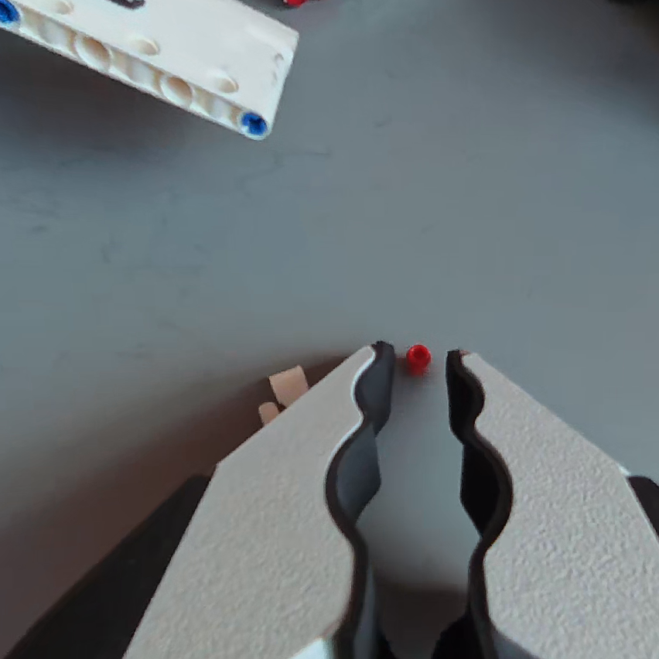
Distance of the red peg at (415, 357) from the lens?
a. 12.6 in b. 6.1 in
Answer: b.
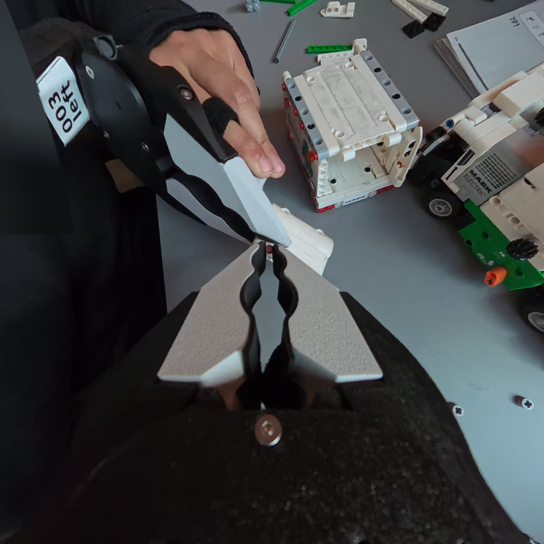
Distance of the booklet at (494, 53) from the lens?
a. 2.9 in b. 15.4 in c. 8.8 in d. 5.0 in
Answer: c.
